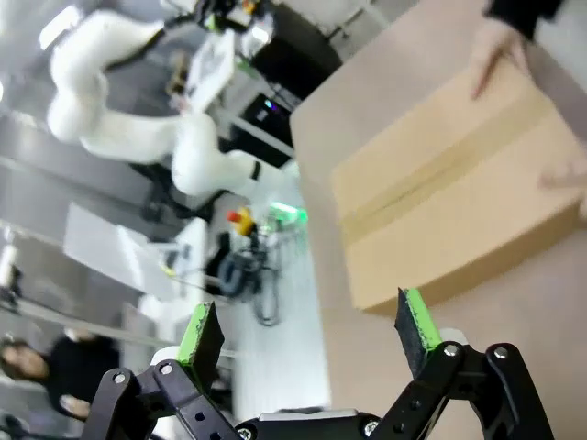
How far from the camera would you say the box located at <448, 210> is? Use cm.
37.4 centimeters.
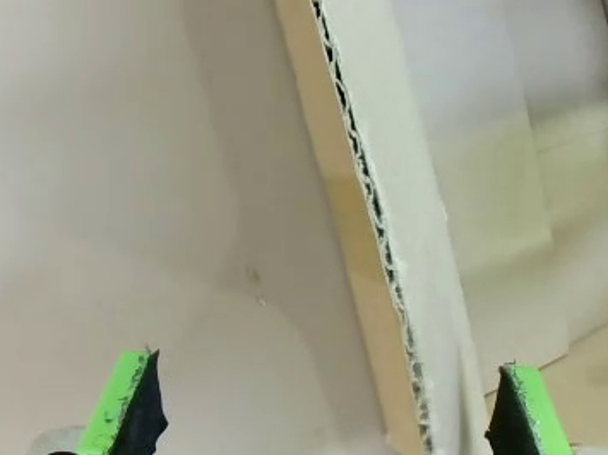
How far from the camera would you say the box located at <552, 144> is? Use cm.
34.0 centimeters.
